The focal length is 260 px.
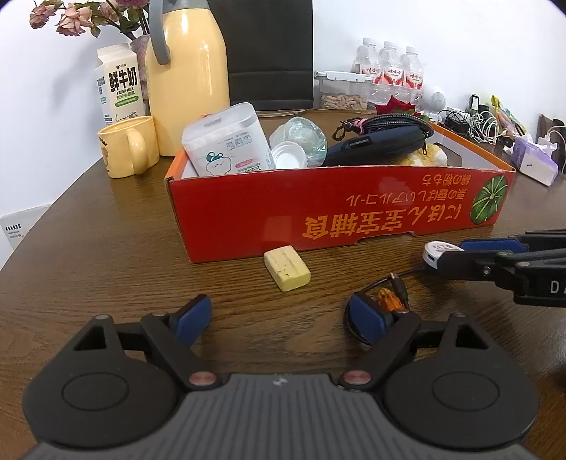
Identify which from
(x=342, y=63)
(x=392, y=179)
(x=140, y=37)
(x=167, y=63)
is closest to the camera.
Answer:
(x=392, y=179)

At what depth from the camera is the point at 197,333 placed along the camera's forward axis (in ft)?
0.411

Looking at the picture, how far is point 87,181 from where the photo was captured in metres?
0.359

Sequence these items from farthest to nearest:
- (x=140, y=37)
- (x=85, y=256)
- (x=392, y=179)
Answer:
1. (x=140, y=37)
2. (x=85, y=256)
3. (x=392, y=179)

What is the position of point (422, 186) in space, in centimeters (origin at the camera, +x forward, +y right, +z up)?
(18.2, 11.0, 3.9)

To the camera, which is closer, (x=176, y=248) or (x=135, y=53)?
(x=176, y=248)

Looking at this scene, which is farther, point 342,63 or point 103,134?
point 342,63

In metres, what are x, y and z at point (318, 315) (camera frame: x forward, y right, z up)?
(0.159, 0.023, -0.049)

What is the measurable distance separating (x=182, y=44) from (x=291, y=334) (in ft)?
1.313

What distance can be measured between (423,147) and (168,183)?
251 mm

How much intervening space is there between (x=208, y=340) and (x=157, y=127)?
36.9 centimetres

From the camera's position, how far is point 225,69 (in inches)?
14.66

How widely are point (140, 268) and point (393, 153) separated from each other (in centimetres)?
24.8

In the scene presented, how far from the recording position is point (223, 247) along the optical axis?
7.47 inches

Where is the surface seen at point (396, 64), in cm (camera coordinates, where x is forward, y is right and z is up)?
(52.8, 29.6, 44.4)

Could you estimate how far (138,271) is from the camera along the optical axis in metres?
0.191

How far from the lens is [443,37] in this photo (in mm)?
489

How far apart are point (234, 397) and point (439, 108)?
79.3 cm

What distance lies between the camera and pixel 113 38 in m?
0.421

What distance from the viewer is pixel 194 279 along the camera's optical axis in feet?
0.608

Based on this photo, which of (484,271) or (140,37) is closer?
(484,271)

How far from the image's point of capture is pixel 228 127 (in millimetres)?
187

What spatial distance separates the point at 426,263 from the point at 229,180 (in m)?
0.156
